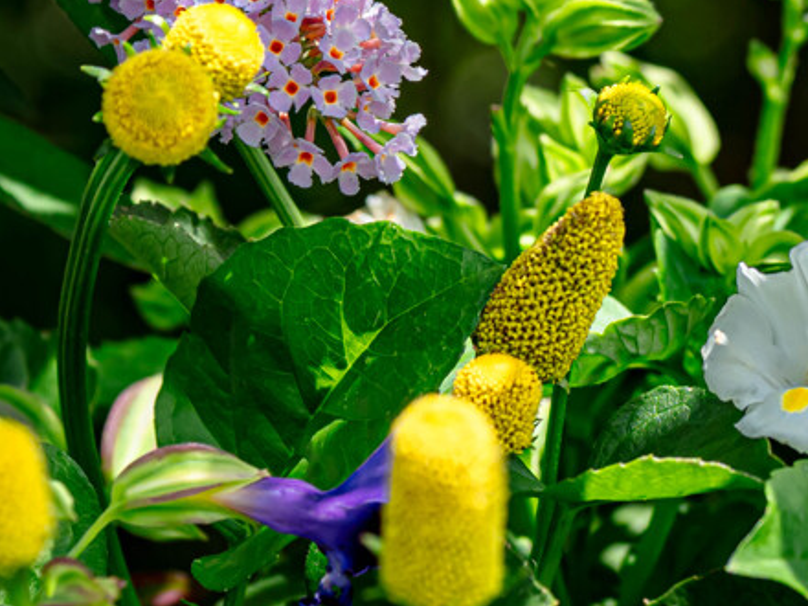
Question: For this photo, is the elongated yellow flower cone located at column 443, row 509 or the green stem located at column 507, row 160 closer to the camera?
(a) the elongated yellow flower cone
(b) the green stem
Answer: (a) the elongated yellow flower cone

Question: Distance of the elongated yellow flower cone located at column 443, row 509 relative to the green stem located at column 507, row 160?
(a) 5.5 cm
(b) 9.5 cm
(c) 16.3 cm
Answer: (b) 9.5 cm

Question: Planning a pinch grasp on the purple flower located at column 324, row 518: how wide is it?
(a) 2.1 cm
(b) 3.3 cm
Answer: (a) 2.1 cm

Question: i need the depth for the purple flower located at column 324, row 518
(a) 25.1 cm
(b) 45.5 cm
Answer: (a) 25.1 cm

